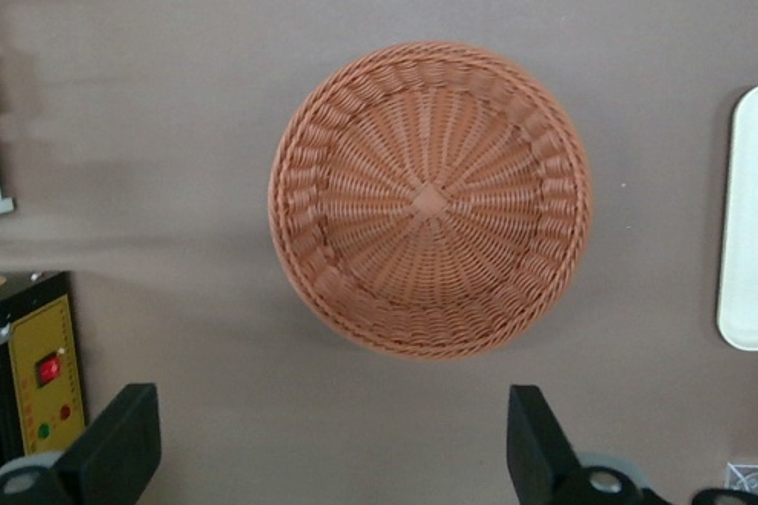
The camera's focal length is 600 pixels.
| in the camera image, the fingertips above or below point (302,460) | above |
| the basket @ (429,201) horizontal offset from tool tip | 2.4 inches right |
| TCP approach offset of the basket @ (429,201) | 16.9 inches |
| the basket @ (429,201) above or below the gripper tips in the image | above |
